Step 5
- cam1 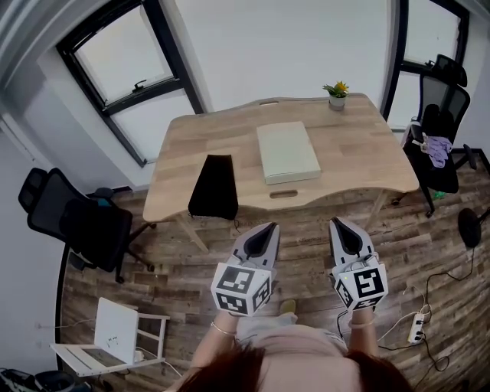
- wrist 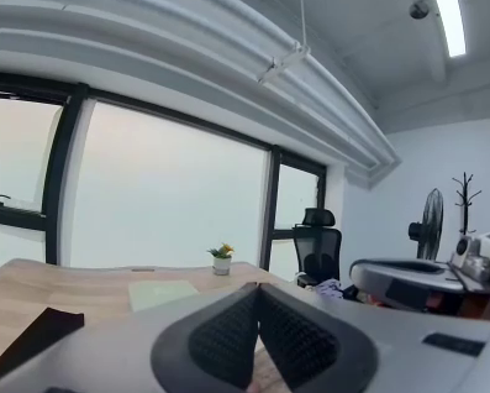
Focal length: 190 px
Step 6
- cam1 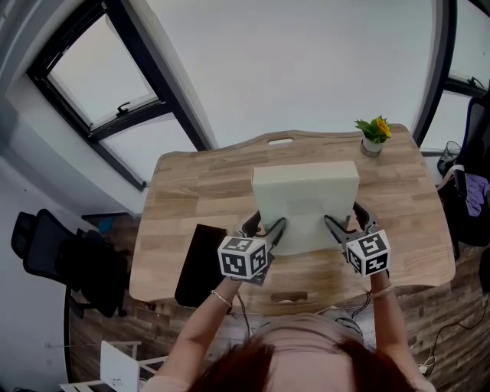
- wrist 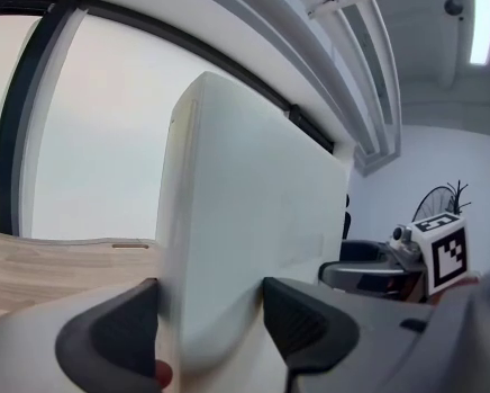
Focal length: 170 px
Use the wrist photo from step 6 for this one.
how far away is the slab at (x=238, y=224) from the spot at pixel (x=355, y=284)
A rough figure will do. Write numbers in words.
Seventeen centimetres
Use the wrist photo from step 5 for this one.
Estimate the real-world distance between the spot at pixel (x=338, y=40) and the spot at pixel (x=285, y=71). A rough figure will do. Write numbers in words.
One hundred sixty-two centimetres
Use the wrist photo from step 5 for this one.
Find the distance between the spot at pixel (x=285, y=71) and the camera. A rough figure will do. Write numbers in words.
One hundred seven centimetres
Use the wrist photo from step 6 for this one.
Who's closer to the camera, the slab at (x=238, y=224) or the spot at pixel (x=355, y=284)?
The slab at (x=238, y=224)
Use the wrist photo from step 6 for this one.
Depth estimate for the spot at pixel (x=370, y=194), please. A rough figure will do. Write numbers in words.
Two hundred fifty centimetres
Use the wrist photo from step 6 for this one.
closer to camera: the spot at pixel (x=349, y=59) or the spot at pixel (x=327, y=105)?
The spot at pixel (x=349, y=59)
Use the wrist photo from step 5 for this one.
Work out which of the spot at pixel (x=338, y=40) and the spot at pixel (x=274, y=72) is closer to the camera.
The spot at pixel (x=274, y=72)
